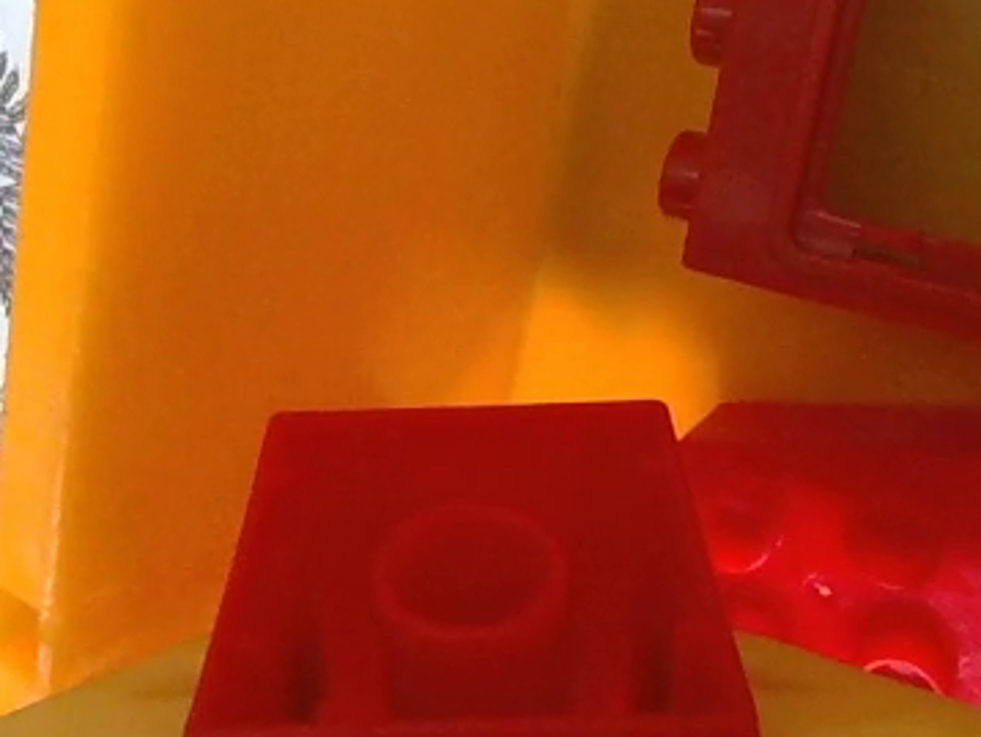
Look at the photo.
Q1. Work out how far left or right the brick at (x=469, y=667) is from the claw.
A1. 1 millimetre to the left

Q2. Does the bin at (x=291, y=26) lie closer than 40 millimetres to the tips of the claw? Yes or no?
A2. no

Q3. How far do you have to raise or lower the gripper, in its own frame, to point straight at the brick at (x=469, y=667)?
A3. 23 millimetres up

